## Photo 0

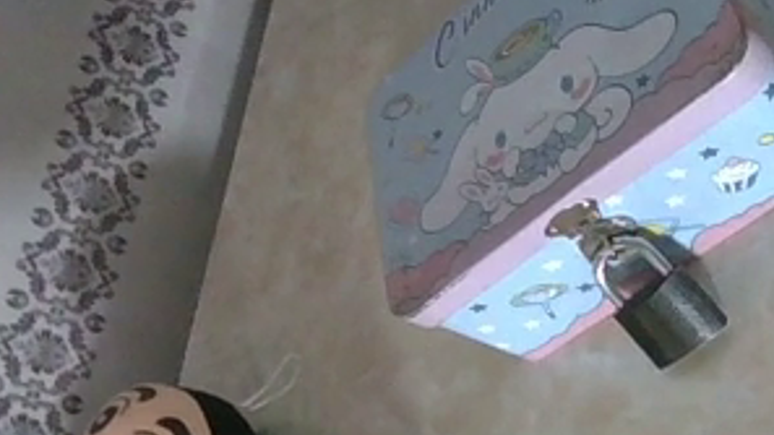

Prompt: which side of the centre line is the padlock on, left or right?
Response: Right.

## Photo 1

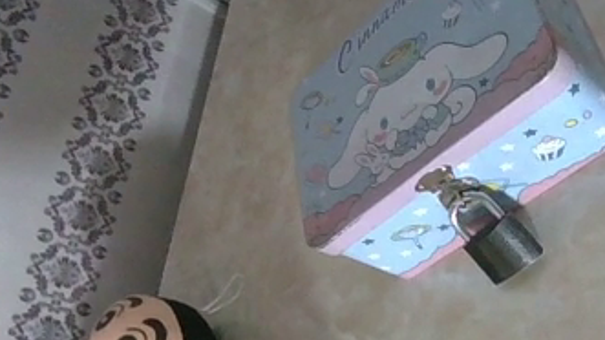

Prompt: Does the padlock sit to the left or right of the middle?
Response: Right.

